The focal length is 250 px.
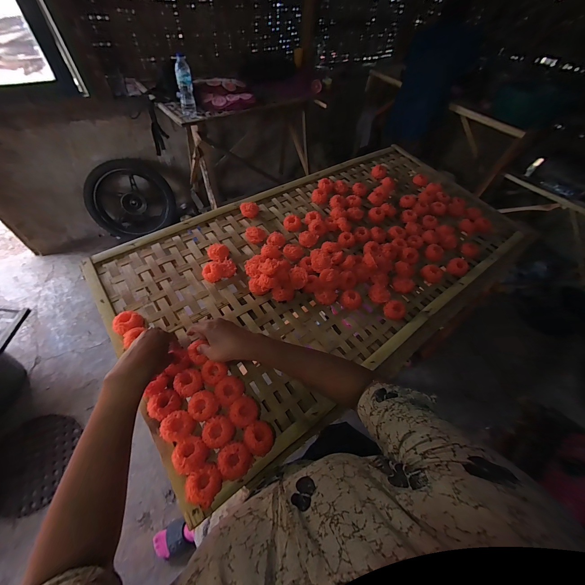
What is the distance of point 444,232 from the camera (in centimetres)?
75.9

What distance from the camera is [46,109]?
1.386 metres

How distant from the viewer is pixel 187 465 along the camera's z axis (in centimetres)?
39.4

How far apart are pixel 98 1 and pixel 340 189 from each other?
173.0 centimetres

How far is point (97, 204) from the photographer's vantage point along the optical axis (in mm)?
1746

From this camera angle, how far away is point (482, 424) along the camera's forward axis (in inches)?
54.83

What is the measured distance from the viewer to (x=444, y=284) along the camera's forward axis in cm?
68.7

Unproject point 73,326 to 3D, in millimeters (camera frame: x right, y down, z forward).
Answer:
(-1338, 210, 1537)

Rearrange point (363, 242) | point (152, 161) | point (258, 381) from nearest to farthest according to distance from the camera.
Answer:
point (258, 381), point (363, 242), point (152, 161)

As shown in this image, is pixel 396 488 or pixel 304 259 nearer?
pixel 396 488

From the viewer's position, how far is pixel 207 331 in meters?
0.450

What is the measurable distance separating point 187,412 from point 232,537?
0.213 m

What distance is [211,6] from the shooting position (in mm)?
1563

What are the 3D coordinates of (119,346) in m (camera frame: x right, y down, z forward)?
(-0.344, 0.107, 0.501)

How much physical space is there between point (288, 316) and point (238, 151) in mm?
1901

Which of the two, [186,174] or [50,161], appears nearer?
[50,161]

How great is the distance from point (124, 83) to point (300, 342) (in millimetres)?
1972

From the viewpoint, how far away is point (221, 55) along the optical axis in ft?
5.652

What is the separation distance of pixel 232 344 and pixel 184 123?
1294 mm

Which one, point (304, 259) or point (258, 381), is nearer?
point (258, 381)

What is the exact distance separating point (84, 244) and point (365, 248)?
84.66 inches

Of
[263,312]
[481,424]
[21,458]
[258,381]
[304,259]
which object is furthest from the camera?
[481,424]

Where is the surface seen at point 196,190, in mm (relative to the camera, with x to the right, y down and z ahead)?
(-759, -809, 1995)
